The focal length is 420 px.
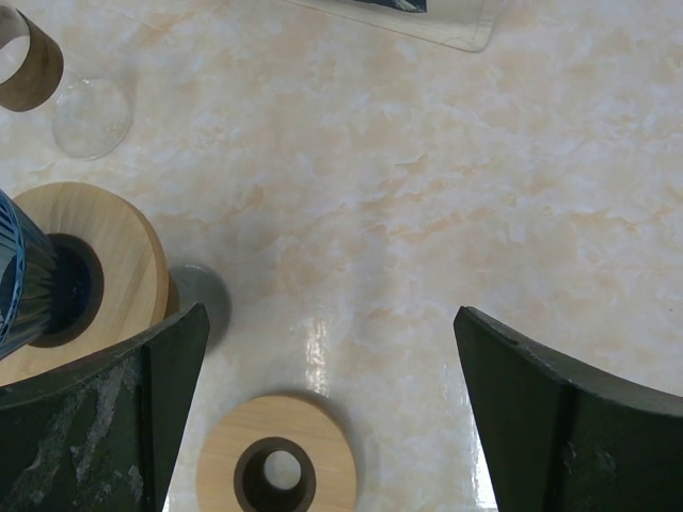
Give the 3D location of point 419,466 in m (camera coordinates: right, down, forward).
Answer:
(0.060, 0.158, 0.316)

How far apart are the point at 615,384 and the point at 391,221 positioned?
27.4 cm

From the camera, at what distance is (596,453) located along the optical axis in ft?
0.23

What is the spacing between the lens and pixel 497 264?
1.096 ft

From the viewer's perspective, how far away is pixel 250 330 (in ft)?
1.15

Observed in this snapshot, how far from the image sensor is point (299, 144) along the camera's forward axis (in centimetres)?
37.1

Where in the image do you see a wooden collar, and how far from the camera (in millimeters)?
(112, 256), 218 millimeters

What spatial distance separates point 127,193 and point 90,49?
0.16m

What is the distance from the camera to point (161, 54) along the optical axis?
40.3 centimetres

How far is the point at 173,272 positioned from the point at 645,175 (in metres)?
0.40

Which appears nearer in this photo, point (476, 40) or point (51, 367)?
point (51, 367)

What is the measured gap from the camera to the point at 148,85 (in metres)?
0.40

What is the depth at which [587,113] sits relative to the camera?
0.34 metres

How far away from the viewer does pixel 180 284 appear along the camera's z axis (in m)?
0.36

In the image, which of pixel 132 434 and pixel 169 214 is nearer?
pixel 132 434

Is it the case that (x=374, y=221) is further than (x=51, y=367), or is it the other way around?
(x=374, y=221)

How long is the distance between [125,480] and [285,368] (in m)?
0.25

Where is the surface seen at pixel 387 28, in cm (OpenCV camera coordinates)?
(4.2, -21.0, 37.7)
